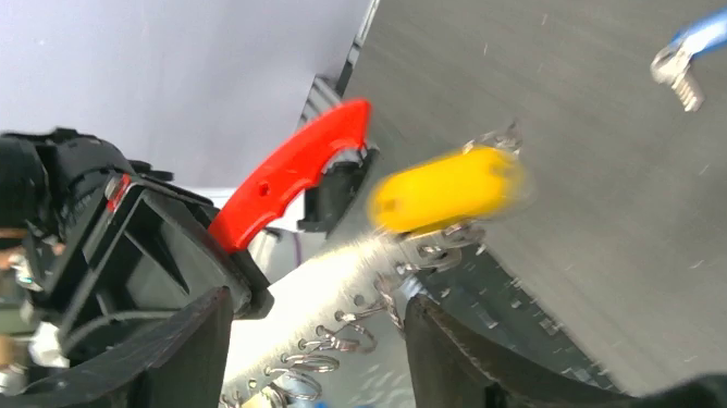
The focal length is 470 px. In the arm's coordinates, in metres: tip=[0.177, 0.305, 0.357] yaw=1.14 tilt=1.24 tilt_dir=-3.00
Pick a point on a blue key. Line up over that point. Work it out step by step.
Blue key: pixel (721, 27)
Spot straight below the gripper: (373, 293)
Offset right in the image ≈ 0.006 m
Offset up in the image ≈ 0.177 m
Image right, in the arm's axes = (cos(yaw), sin(yaw)) = (cos(1.14), sin(1.14)) = (0.418, 0.909)
Image up, in the arm's axes = (-sin(yaw), cos(yaw)) = (-0.909, 0.418)
Move = offset right · image right + offset up · image up = 0.006 · (0.418, 0.909) + 0.177 · (-0.909, 0.418) = (-0.158, 0.079) m
Target = tip + move = (0.177, 0.305) + (-0.158, 0.079) = (0.019, 0.384) m
Distance to move = √((-0.158)² + 0.079²) = 0.177 m
Lined up before moving (within 0.02 m)? 0.177 ≥ 0.02, so no
